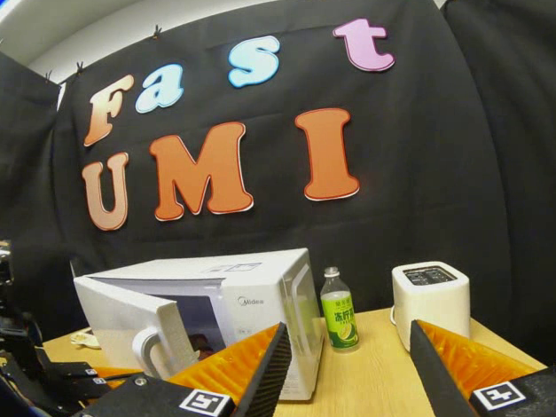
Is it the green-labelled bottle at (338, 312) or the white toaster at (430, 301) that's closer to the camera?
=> The white toaster.
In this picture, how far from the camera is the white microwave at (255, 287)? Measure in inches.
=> Approximately 13 in.
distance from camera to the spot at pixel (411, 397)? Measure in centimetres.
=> Approximately 29 cm.
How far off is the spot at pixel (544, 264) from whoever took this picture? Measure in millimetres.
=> Approximately 475 mm.
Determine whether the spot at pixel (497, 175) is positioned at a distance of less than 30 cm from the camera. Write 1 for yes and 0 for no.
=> 0
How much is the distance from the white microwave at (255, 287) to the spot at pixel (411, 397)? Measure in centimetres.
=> Approximately 29 cm.
